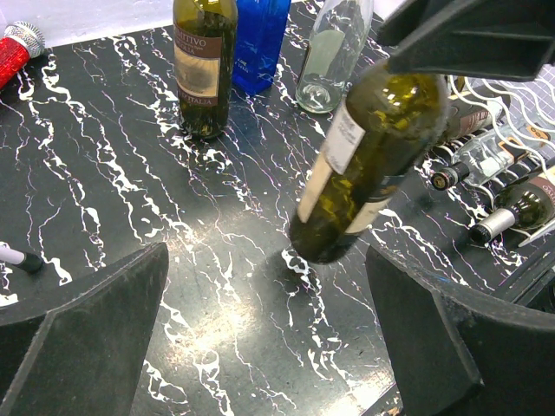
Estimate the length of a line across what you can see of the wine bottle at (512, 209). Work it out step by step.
Actual span ≈ 6.1 cm
Endpoints: (506, 188), (517, 227)
Apparent span = √((517 - 506)² + (227 - 188)²) = 41 px
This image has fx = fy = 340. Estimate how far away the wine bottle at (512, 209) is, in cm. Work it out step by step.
Distance = focal length · actual span / apparent span = 340 · 6.1 / 41 = 50.6 cm
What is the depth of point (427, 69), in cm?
20.2
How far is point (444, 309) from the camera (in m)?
0.084
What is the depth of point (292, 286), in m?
0.425
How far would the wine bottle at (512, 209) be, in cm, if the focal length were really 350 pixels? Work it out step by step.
Distance = focal length · actual span / apparent span = 350 · 6.1 / 41 = 52.1 cm
